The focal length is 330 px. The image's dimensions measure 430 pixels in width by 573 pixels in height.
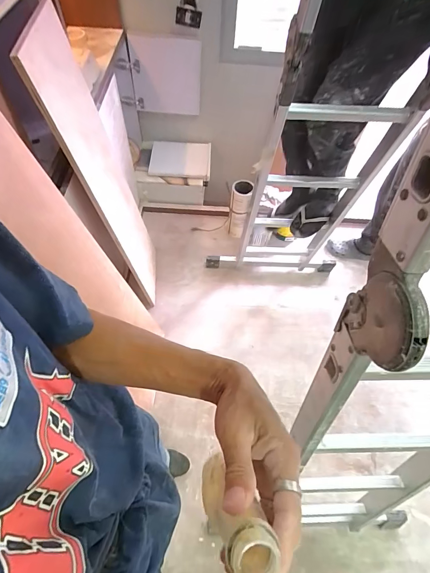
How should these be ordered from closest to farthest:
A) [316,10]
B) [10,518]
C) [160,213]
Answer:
[10,518] → [316,10] → [160,213]

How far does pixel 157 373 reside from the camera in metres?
0.345

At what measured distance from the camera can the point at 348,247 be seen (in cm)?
181.3

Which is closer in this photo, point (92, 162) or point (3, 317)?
point (3, 317)

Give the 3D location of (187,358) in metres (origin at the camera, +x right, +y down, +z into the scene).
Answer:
(-0.028, 0.073, 0.334)

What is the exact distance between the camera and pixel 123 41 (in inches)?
64.87

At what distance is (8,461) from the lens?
205 mm

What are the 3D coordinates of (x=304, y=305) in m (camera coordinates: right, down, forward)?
(0.450, 0.098, 1.654)

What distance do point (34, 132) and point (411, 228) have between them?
3.676 ft

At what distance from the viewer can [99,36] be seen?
1.592m

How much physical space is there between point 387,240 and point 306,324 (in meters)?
1.317

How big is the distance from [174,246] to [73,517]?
1.839 meters

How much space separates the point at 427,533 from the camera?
1.134m

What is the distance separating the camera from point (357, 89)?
797mm

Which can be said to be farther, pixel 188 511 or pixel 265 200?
pixel 265 200

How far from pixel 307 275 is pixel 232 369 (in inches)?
61.05

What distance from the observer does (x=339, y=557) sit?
1.097 metres

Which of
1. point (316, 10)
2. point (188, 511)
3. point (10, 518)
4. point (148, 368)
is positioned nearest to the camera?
point (10, 518)

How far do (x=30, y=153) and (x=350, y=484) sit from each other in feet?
3.582

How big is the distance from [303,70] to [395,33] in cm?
31.6

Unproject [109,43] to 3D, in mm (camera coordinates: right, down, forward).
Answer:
(-516, -1186, 1602)

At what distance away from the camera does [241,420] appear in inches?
10.25

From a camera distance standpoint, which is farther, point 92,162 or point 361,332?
point 92,162
